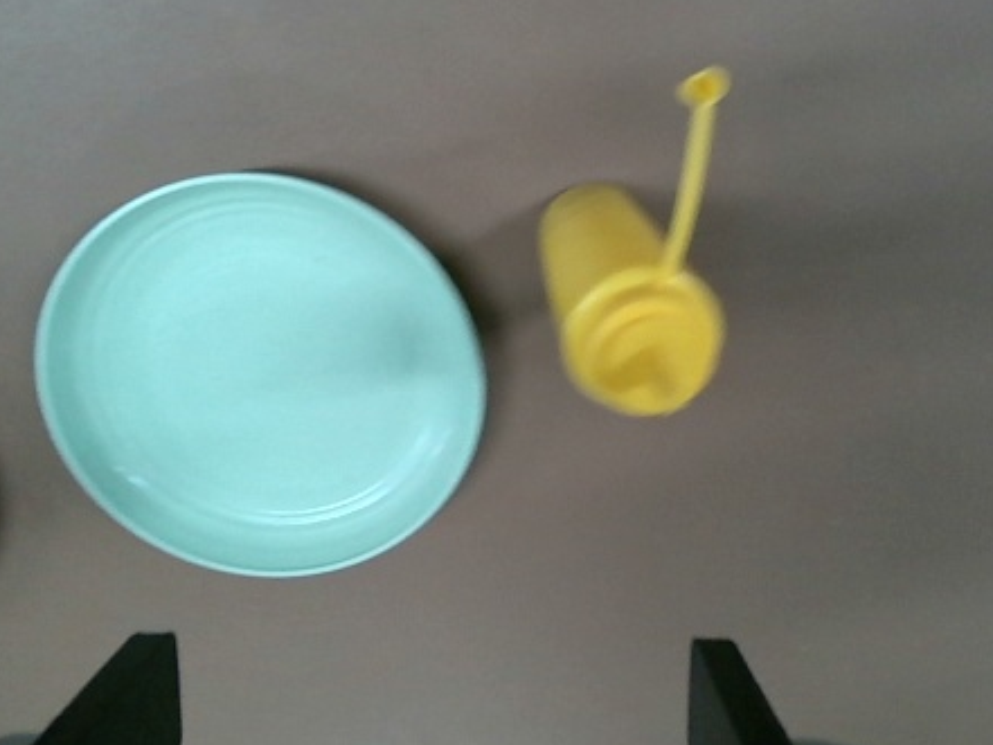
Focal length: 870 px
Q1. Side offset from my fingertips to the yellow squeeze bottle?
A1. Looks like 5.2 cm to the right.

Q2. Side offset from my fingertips to the mint green plate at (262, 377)?
A2. Looks like 10.0 cm to the left.

Q3. Along the direction of approach, how far does the mint green plate lie ahead of the tips?
A3. 25.4 cm ahead.

Q4. What forward distance along the approach axis separates the fingertips from the yellow squeeze bottle?
A4. About 9.9 cm, forward only.

